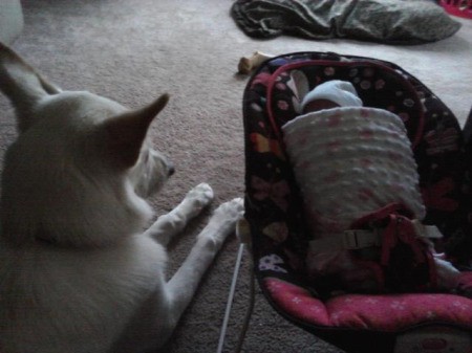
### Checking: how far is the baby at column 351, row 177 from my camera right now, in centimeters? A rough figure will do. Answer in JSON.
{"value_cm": 133}

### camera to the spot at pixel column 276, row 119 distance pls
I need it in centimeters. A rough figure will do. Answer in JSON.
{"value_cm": 141}

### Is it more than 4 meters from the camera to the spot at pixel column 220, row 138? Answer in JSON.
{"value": false}

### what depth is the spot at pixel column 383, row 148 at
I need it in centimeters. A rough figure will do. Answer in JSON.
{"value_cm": 136}

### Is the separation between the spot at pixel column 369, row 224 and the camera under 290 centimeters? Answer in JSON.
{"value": true}

